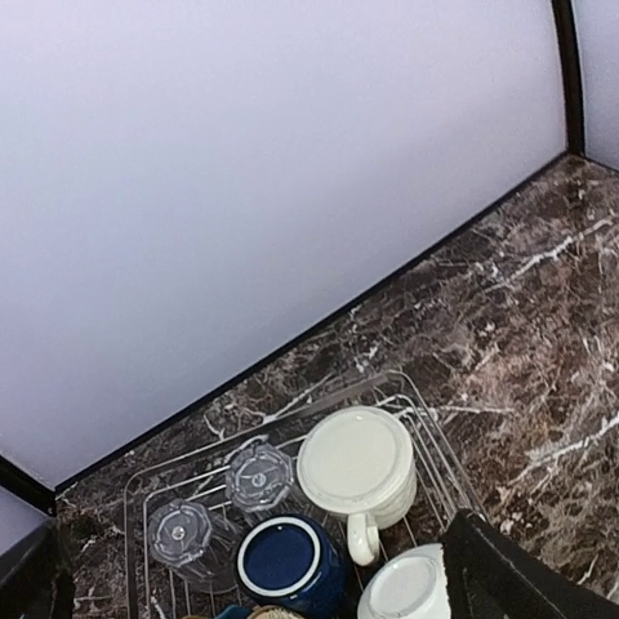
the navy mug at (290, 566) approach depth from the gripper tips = 0.133 metres.
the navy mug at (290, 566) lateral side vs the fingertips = Right.
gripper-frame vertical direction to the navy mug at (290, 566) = Down.
